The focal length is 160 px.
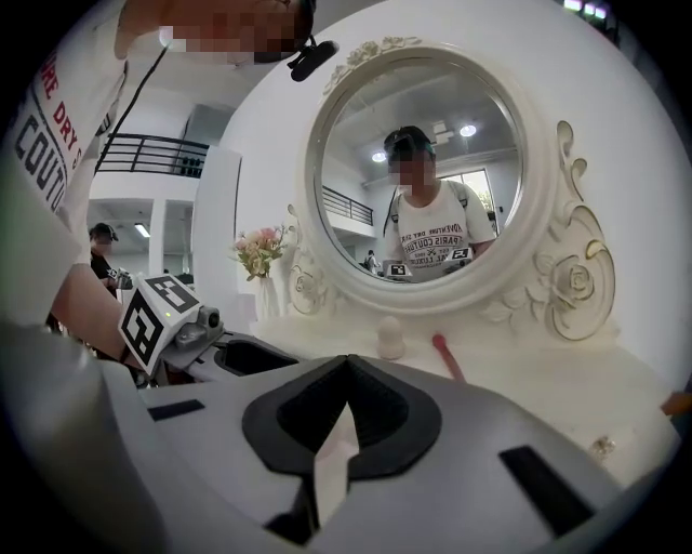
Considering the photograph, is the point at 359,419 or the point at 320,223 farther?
the point at 320,223

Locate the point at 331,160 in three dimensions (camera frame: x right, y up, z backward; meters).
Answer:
(-0.046, 0.316, -0.395)

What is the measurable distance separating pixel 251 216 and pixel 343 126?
0.60 m

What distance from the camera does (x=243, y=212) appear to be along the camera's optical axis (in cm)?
81.6

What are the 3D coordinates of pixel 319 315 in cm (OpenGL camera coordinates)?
(-7.2, -10.2, -40.1)

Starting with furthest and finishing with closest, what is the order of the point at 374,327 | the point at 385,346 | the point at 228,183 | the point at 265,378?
the point at 228,183
the point at 374,327
the point at 385,346
the point at 265,378

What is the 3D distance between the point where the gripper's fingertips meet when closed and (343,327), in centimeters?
25.2

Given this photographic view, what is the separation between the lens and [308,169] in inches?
15.54

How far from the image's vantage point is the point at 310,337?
322 mm

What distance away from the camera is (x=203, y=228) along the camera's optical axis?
78.5 centimetres

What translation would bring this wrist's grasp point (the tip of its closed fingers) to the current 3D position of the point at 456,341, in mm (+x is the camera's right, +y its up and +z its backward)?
(173, -48, -106)

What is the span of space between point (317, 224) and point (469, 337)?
0.39m

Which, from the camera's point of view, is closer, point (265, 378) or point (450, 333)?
point (265, 378)

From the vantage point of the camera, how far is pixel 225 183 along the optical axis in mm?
868

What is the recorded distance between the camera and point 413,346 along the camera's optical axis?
0.24 m

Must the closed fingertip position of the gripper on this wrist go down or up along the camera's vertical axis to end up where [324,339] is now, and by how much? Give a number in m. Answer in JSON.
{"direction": "down", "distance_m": 0.074}

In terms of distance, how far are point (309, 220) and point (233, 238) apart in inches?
33.98

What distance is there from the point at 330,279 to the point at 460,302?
254mm

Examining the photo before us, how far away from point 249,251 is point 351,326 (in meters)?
0.36

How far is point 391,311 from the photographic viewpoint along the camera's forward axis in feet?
0.86

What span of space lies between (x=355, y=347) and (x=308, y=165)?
1.514ft

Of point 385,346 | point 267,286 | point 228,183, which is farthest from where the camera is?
point 228,183

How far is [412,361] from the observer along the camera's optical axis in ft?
0.64

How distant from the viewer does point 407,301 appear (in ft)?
0.81

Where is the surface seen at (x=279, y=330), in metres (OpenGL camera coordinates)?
(-0.164, -0.133, -0.364)

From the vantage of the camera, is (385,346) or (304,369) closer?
(304,369)

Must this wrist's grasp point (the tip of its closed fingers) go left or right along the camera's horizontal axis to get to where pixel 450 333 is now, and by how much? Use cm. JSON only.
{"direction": "right", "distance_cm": 16.4}
